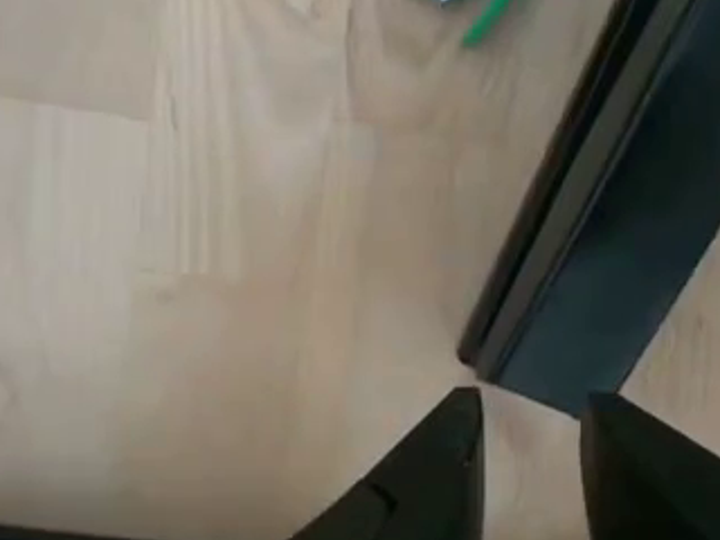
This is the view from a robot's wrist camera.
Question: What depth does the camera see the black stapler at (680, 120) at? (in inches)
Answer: 5.6 in from the camera.

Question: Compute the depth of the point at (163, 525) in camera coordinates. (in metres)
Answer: Roughly 0.219 m.

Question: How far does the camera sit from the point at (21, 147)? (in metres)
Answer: Estimated at 0.200 m.

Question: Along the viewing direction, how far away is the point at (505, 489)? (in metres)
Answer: I'd estimate 0.213 m.

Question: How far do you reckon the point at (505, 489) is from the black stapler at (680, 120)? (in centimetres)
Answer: They're about 12.2 cm apart.

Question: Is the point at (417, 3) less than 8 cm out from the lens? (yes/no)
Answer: no

